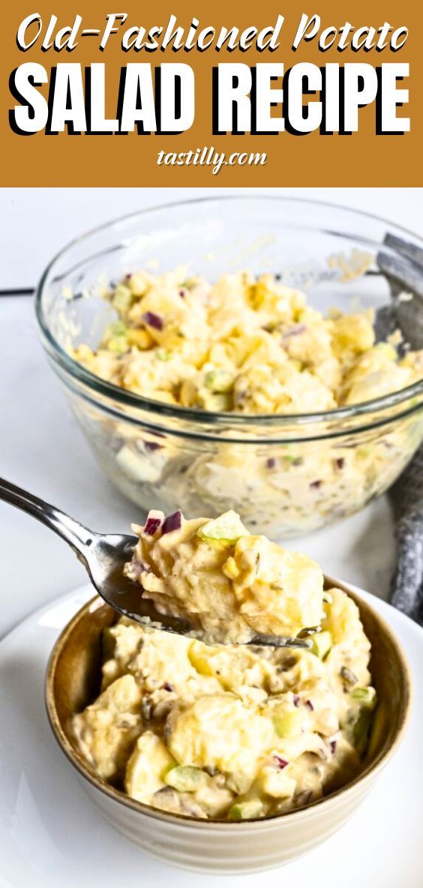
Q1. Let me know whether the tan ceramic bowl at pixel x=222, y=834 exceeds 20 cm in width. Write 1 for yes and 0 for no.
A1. 0

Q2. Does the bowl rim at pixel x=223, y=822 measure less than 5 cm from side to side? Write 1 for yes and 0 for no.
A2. 0

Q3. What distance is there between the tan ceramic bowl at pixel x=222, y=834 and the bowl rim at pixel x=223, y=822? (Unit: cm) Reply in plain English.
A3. It's about 0.4 cm.

